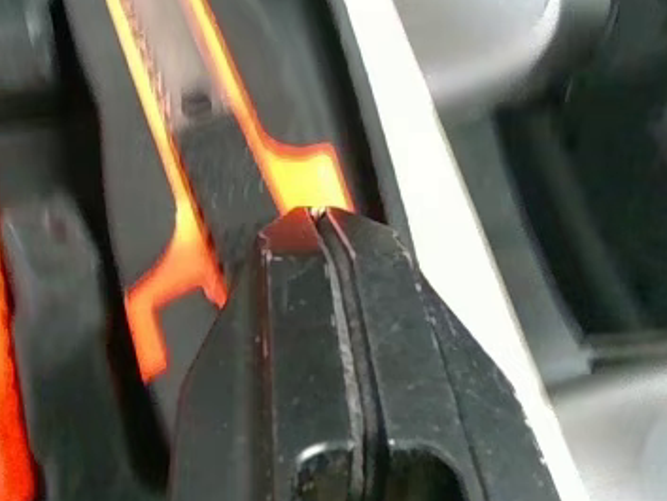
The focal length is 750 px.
Pixel (388, 82) — depth? [inches] No need to be exact. Use a full sentence.
Answer:
The picture puts pixel (388, 82) at a depth of 7 inches.
Which of pixel (503, 25) and pixel (290, 191) is the camera farther from? Use a full sentence.
Answer:
Of pixel (503, 25) and pixel (290, 191), the one with the larger depth is pixel (503, 25).
Out of pixel (350, 494) and pixel (157, 140), which one is the farther away? Use a full sentence.
Answer:
Comparing pixel (350, 494) with pixel (157, 140), the object at greater depth is pixel (157, 140).
